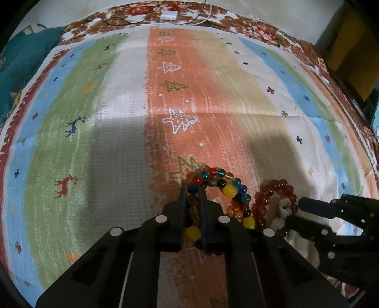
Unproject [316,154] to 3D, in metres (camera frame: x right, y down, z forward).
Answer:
(0.229, -0.004, 0.194)

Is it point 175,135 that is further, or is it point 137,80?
point 137,80

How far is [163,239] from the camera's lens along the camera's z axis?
0.224ft

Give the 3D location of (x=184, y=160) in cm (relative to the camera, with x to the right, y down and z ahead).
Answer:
(-0.7, 0.4, 15.1)

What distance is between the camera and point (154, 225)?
0.242 ft

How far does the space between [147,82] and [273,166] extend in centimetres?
21.7

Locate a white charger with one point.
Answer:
(169,16)

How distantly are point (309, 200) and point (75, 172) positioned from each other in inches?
10.58

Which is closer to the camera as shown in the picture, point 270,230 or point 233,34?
point 270,230

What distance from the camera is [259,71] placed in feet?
0.934

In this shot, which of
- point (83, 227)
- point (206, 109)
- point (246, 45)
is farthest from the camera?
point (246, 45)

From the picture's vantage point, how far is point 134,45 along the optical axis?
255 mm

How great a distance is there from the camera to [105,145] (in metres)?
0.142

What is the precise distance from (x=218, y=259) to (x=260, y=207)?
70mm

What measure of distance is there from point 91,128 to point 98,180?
7.1 cm

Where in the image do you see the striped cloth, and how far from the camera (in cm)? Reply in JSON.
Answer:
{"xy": [118, 118], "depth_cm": 16.0}

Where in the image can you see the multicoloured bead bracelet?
[227, 189]

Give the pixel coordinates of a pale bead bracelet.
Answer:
[283, 210]

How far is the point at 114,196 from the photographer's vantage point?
0.395ft

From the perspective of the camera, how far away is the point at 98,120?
0.154 m

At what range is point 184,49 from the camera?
0.271m

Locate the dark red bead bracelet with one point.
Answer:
[275,192]
